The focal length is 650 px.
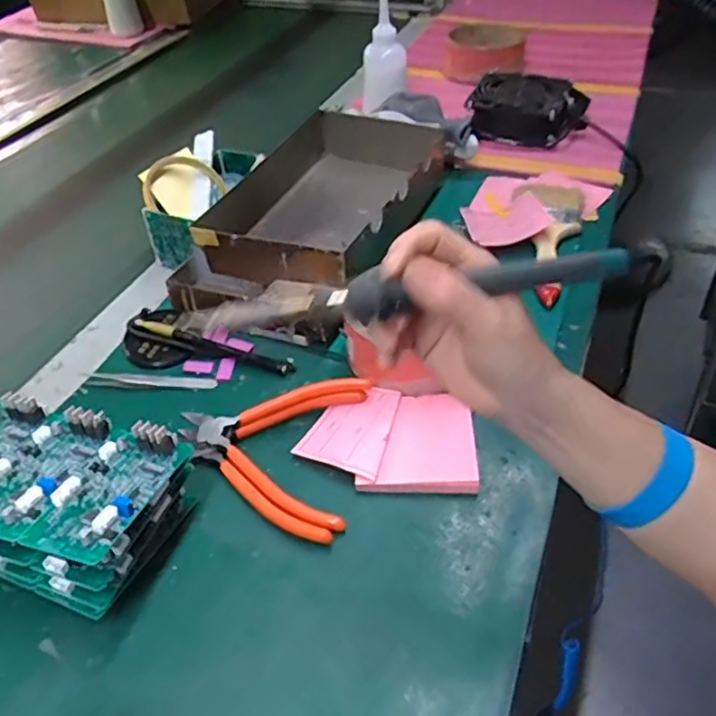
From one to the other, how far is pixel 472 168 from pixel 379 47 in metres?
0.200

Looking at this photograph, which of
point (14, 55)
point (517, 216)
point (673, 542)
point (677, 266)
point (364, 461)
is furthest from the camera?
point (677, 266)

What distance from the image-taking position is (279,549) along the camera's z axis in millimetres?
429

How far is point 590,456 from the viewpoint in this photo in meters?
0.341

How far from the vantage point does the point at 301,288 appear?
0.569m

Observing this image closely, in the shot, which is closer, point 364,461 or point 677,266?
point 364,461

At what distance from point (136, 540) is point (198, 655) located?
7.7cm

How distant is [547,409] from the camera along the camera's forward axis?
12.64 inches

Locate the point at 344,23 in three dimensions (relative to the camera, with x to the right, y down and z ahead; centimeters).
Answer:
(-2.4, -60.1, 116.0)

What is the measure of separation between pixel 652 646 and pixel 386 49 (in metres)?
0.983

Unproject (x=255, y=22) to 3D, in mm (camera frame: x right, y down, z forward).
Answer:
(-199, -653, 1257)

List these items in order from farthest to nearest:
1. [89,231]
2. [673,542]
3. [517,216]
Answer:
1. [89,231]
2. [517,216]
3. [673,542]

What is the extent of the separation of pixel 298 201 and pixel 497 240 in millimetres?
227

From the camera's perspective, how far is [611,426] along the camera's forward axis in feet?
1.096

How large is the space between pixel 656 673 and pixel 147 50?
54.56 inches

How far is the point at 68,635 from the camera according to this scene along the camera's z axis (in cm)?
39.3

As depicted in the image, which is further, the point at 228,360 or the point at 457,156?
the point at 457,156

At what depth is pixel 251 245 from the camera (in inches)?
22.67

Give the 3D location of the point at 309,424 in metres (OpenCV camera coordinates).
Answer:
(-0.038, 0.052, 0.504)

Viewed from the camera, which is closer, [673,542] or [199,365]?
[673,542]

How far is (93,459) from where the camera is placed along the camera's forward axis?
0.407 meters

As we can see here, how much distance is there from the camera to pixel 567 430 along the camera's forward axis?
1.080ft

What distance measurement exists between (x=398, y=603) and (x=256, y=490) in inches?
4.85
